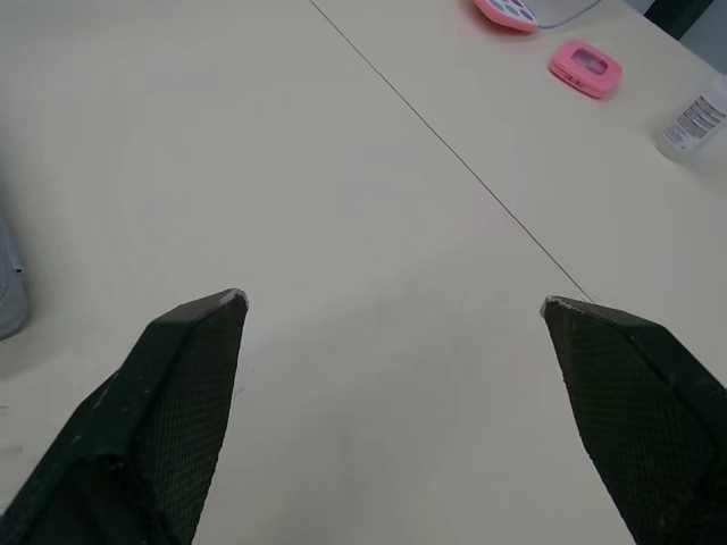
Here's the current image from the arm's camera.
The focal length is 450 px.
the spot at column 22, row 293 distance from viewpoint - 19.9 cm
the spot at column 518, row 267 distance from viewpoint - 28.2 cm
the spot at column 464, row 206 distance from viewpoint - 29.9 cm
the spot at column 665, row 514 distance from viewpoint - 6.4 cm
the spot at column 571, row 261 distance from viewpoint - 29.5 cm
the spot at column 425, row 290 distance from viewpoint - 25.5 cm
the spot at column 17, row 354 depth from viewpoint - 19.2 cm
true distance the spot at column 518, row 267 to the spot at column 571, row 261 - 4.3 cm
